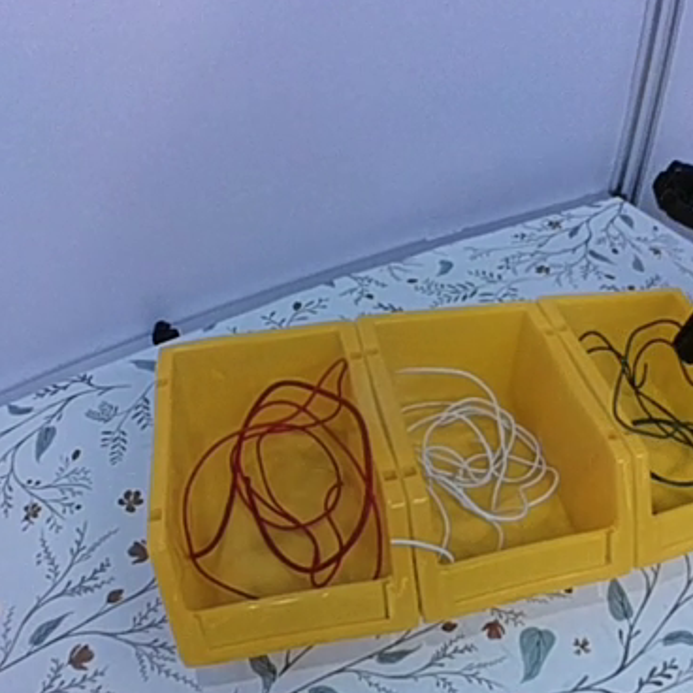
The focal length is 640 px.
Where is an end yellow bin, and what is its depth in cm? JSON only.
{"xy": [208, 383], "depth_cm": 37.3}
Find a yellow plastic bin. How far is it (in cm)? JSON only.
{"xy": [680, 520], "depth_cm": 33.4}
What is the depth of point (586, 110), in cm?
64.3
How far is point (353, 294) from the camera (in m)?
0.538
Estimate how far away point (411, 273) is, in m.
0.564
